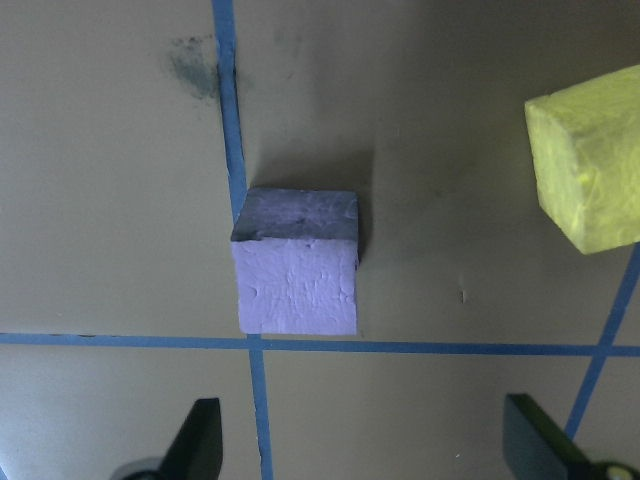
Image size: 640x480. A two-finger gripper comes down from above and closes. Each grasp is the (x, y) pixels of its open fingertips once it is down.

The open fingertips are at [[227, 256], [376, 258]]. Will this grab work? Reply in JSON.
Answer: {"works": true}

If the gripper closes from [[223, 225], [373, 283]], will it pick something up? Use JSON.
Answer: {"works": true}

